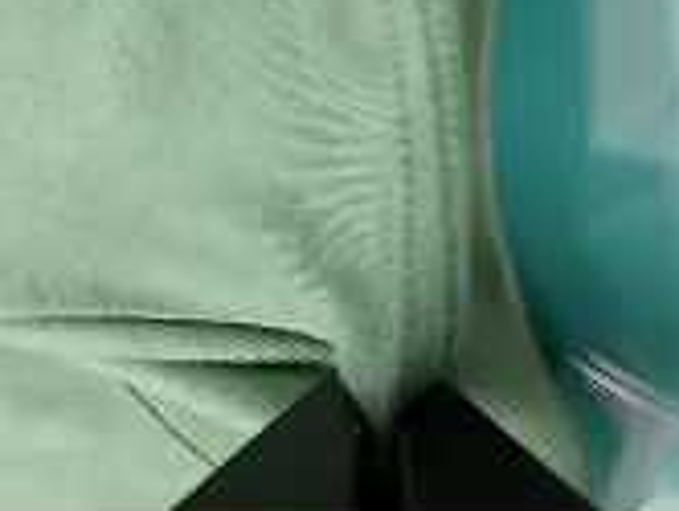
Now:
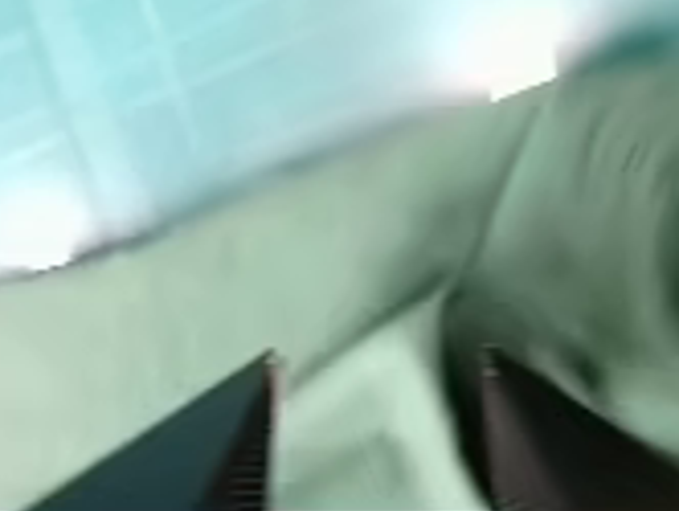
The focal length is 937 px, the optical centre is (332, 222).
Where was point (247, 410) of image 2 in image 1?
on the gripper
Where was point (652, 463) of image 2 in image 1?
on the gripper
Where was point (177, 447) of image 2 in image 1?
on the gripper
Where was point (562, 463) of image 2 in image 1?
on the gripper
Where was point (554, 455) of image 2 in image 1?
on the gripper
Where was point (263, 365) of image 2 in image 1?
on the gripper
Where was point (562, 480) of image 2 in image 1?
on the gripper
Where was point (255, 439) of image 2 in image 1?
on the gripper
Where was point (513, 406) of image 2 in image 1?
on the gripper
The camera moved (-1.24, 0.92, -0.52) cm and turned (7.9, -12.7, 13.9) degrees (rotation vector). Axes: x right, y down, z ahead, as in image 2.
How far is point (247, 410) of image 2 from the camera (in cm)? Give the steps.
Match in image 1: it moves with the camera, so can't triangulate
Estimated depth ≈ 16.5 cm
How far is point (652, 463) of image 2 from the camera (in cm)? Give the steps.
Match in image 1: it moves with the camera, so can't triangulate
Estimated depth ≈ 13.9 cm
